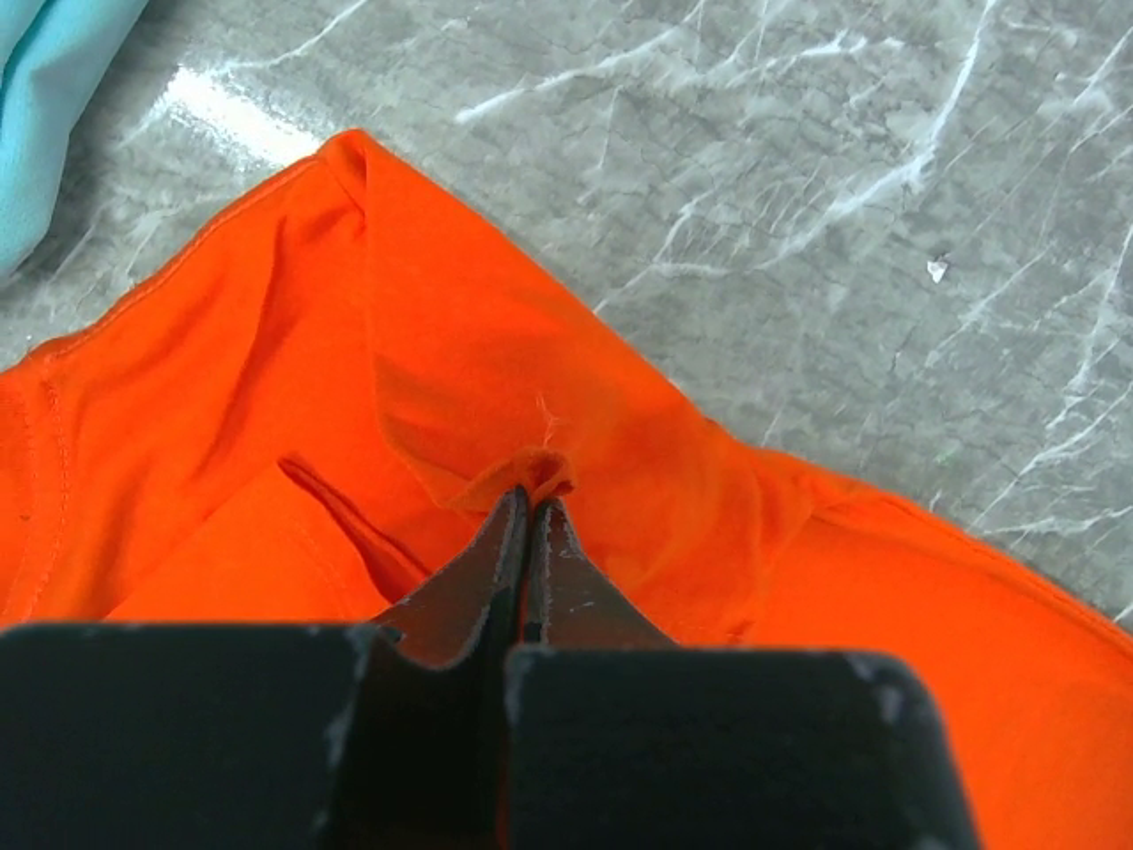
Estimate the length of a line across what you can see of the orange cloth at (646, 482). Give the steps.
Actual span: about 38.9 cm
Edge pixels: (44, 346), (1026, 569)
Span in pixels = sqrt((1026 - 44)^2 + (569 - 346)^2) = 1007 px
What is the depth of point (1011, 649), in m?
0.322
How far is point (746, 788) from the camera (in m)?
0.029
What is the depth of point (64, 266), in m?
0.209
